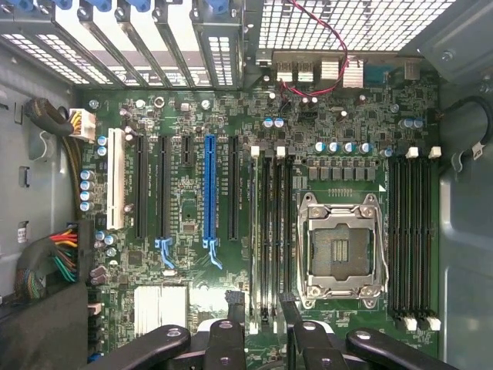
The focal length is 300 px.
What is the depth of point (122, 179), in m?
0.26
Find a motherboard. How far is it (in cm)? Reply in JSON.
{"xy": [259, 193], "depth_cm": 27.0}
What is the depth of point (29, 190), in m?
0.21
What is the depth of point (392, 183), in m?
0.27
